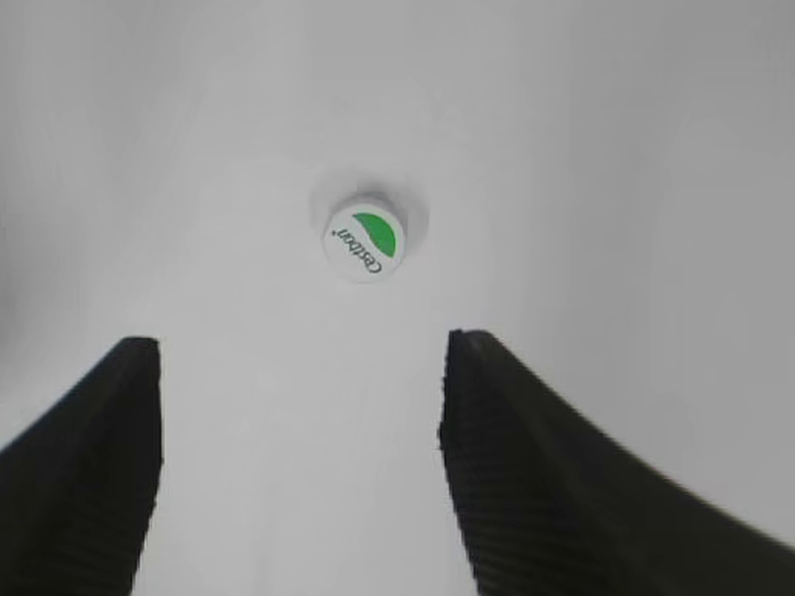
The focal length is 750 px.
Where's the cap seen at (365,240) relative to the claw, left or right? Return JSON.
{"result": "right"}
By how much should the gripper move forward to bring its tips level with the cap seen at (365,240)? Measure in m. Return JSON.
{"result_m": 0.155}
